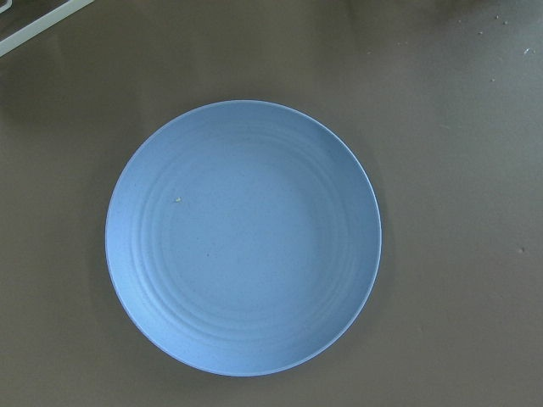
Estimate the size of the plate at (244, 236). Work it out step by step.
Actual size ≈ 22.9 cm
Edge pixels: (105, 238), (381, 238)
Size in pixels = 381 - 105 = 276 px
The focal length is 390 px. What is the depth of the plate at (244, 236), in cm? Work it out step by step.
Distance = focal length × actual size / size in pixels = 390 × 22.9 / 276 = 32.4 cm
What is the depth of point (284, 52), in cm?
36.9
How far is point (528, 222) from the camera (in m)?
0.374
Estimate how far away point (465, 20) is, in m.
0.387
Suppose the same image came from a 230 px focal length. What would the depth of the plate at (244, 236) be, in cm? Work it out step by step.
Distance = focal length × actual size / size in pixels = 230 × 22.9 / 276 = 19.1 cm
